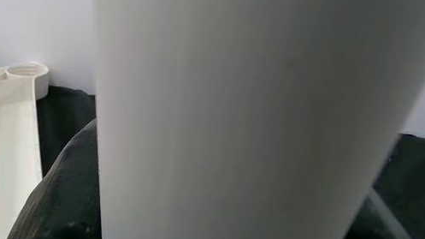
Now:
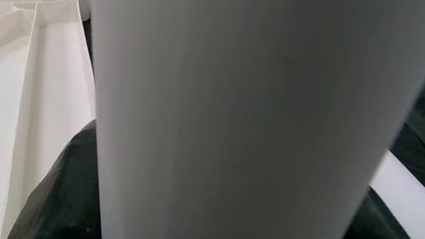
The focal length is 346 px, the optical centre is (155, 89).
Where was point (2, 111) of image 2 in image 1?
out of view
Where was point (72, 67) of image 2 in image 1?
[21, 177]
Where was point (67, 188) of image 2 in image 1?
on the gripper
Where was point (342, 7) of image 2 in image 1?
out of view
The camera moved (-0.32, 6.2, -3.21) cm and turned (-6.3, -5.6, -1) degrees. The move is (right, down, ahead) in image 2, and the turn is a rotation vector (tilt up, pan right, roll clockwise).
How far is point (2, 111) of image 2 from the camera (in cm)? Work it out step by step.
In image 1: out of view, so can't triangulate
Estimated depth ≈ 27.1 cm
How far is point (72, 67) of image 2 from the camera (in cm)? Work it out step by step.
In image 1: (21, 177)
Lens distortion: small
With the camera's turn undone = (21, 177) rotated by (6.3, 5.6, 1) degrees = (60, 133)
Shift in y = 133 - 67 = 66 px
Pixels from centre = 133 - 89 = 44 px
Depth = (focal length · move down - pixels from centre · move ahead) / shift = (346 · 6.2 - 44 · (-3.21)) / 66 = (2145.2 - (-141.24)) / 66 = 2286.44 / 66 = 34.6 cm
